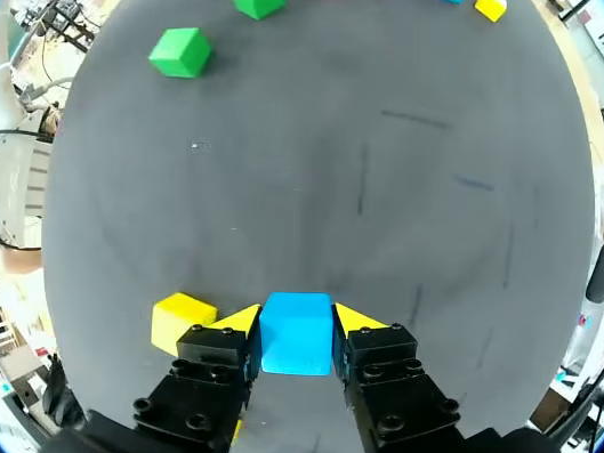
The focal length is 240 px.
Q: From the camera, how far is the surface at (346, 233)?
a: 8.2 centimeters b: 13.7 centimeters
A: b
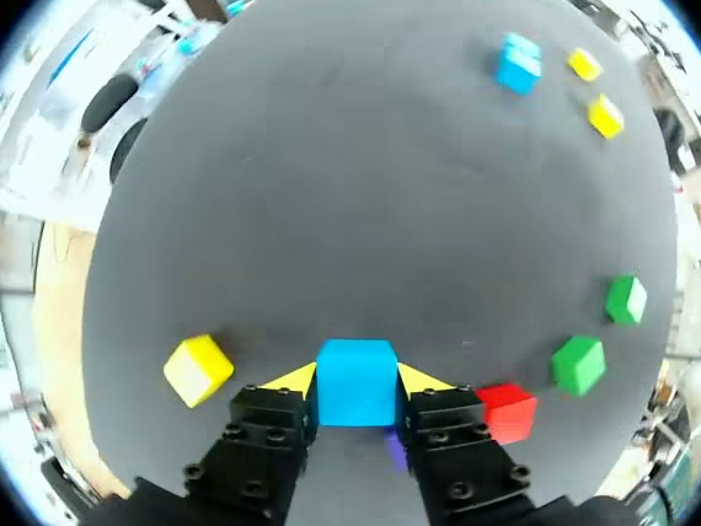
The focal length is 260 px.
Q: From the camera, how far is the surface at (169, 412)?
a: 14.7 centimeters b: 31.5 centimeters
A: a
